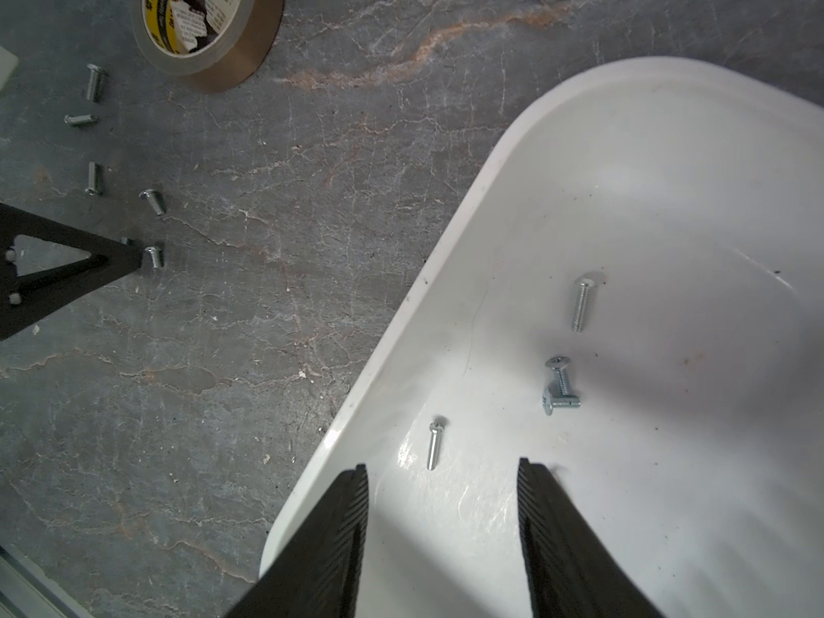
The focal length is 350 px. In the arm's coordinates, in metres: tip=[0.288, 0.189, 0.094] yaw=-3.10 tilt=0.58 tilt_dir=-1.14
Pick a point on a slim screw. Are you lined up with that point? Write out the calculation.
Slim screw: at (434, 426)
Going straight down, the gripper lands at: (483, 418)
Gap right in the picture ≈ -0.025 m
Gap up in the picture ≈ -0.004 m
Picture right, in the arm's axes = (cos(yaw), sin(yaw)) = (cos(-3.10), sin(-3.10)) = (-0.999, -0.042)
Picture up, in the arm's axes = (-sin(yaw), cos(yaw)) = (0.042, -0.999)
Move = gap right × picture right + gap up × picture up = -0.025 × (-0.999, -0.042) + (-0.004) × (0.042, -0.999) = (0.025, 0.005) m
Goal = tip + move = (0.288, 0.189) + (0.025, 0.005) = (0.313, 0.194) m
Distance to move = √(0.025² + 0.005²) = 0.025 m
Lined up (within 0.02 m)? 0.025 ≥ 0.02, so no
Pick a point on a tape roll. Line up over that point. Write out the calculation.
Tape roll: at (221, 63)
Going straight down, the gripper lands at: (483, 418)
Gap right in the picture ≈ -0.155 m
Gap up in the picture ≈ 0.189 m
Picture right, in the arm's axes = (cos(yaw), sin(yaw)) = (cos(-3.10), sin(-3.10)) = (-0.999, -0.042)
Picture up, in the arm's axes = (-sin(yaw), cos(yaw)) = (0.042, -0.999)
Move = gap right × picture right + gap up × picture up = -0.155 × (-0.999, -0.042) + 0.189 × (0.042, -0.999) = (0.163, -0.182) m
Goal = tip + move = (0.288, 0.189) + (0.163, -0.182) = (0.451, 0.007) m
Distance to move = √(0.163² + (-0.182)²) = 0.244 m
Lined up to begin with (within 0.02 m)? 0.244 ≥ 0.02, so no
